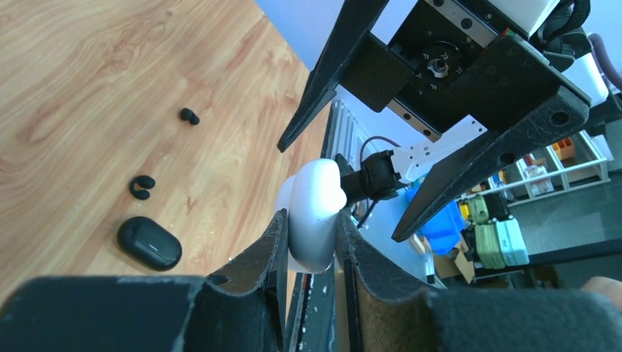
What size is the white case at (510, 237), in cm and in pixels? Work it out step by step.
Actual size ≈ 54.1 cm
Endpoints: (506, 221), (517, 265)
Size in the image = √((517 - 506)² + (265 - 221)²) = 45 px
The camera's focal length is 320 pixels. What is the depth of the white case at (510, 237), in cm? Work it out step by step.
Depth = focal length · actual size / size in the image = 320 · 54.1 / 45 = 384.7 cm
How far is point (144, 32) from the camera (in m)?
0.417
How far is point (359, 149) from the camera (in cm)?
87.3
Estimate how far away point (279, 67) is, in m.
0.674
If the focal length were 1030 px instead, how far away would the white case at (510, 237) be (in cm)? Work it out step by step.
Depth = focal length · actual size / size in the image = 1030 · 54.1 / 45 = 1238.3 cm
